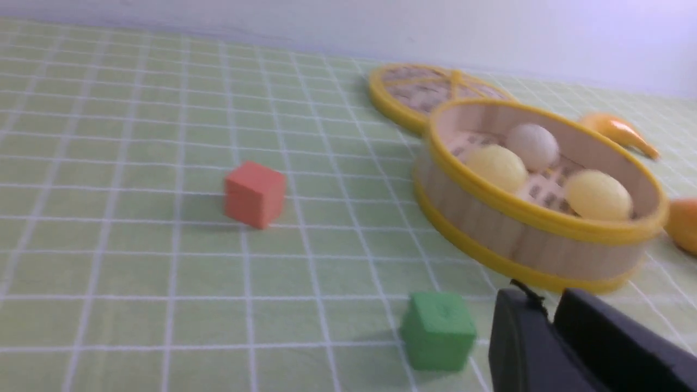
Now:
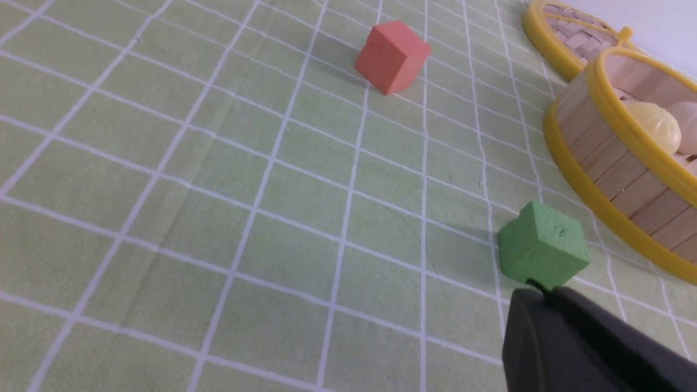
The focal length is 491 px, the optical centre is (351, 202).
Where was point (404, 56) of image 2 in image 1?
[261, 195]
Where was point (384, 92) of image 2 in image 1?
[260, 227]
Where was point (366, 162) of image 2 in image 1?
[260, 309]
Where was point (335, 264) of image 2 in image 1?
out of view
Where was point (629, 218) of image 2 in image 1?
[510, 258]
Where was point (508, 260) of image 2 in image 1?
[413, 351]
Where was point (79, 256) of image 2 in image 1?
out of view
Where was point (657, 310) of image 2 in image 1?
hidden
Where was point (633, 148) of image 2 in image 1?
[485, 200]
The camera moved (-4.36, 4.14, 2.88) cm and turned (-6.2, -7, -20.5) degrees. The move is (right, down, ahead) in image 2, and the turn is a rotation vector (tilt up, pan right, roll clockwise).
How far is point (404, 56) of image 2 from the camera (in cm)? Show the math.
Match in image 1: (261, 195)
Lens distortion: small
Corrected for the turn = (261, 195) rotated by (6.2, 7, 20.5) degrees = (338, 123)
Shift in y = 123 - 56 = 67 px
Pixels from centre = 123 - 202 = -79 px
Depth = (focal length * move down - pixels from centre * move ahead) / shift = (491 * 4.14 - (-79) * 2.88) / 67 = (2032.74 - (-227.52)) / 67 = 2260.26 / 67 = 33.7 cm
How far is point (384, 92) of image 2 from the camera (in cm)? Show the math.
Match in image 1: (260, 227)
Lens distortion: small
Corrected for the turn = (260, 227) rotated by (6.2, 7, 20.5) degrees = (326, 152)
Shift in y = 152 - 92 = 60 px
Pixels from centre = 152 - 202 = -50 px
Depth = (focal length * move down - pixels from centre * move ahead) / shift = (491 * 4.14 - (-50) * 2.88) / 60 = (2032.74 - (-144)) / 60 = 2176.74 / 60 = 36.3 cm
